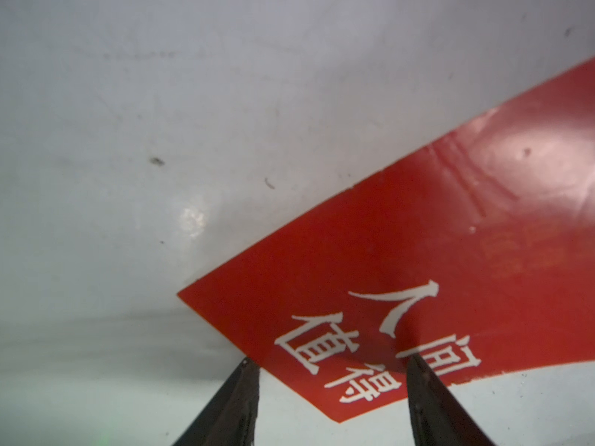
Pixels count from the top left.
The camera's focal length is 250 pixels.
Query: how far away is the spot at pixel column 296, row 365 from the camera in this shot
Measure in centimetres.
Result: 9.9
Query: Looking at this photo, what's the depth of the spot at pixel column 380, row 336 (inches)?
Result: 3.8
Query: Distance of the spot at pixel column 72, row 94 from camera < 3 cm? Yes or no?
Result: No
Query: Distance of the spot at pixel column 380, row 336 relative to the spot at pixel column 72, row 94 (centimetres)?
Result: 11.2
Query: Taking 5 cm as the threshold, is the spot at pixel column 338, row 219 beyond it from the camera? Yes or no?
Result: Yes
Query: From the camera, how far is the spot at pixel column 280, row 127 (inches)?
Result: 2.5
